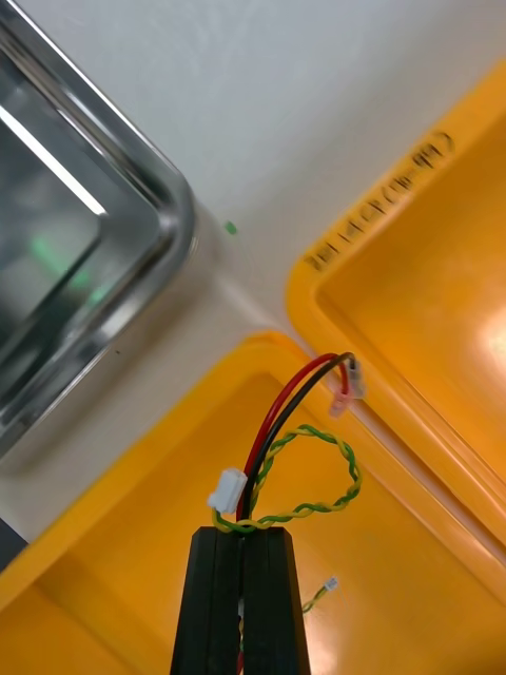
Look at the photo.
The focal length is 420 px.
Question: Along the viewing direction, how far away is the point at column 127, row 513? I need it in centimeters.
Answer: 30.3 centimeters

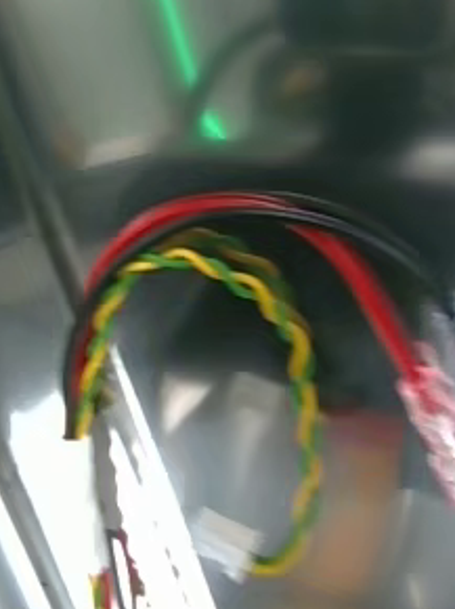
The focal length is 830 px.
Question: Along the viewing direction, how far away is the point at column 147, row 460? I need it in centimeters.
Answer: 12.9 centimeters

